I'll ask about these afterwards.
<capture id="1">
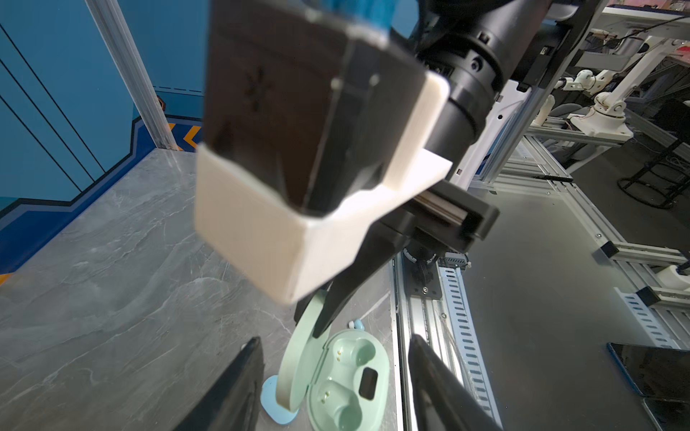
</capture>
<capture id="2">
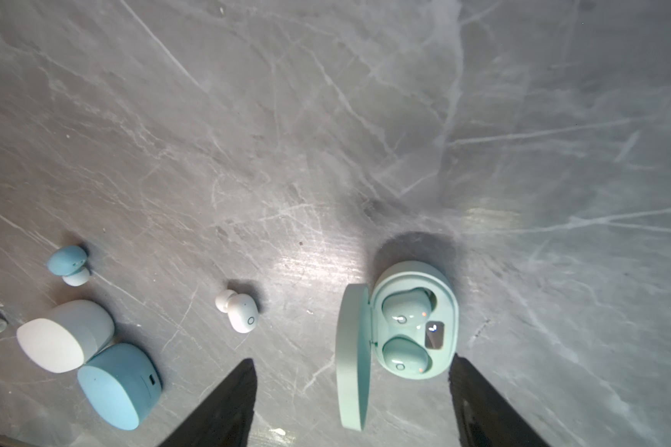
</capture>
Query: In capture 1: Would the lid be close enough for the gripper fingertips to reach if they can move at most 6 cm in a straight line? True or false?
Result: true
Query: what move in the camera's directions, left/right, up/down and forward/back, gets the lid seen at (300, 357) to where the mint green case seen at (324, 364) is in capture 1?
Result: right by 1.1 cm / down by 1.6 cm / forward by 2.2 cm
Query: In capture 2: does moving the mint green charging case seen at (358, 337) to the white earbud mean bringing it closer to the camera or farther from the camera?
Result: farther
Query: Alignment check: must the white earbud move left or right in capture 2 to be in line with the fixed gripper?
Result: right
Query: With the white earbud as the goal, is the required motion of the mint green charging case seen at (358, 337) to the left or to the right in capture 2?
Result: left
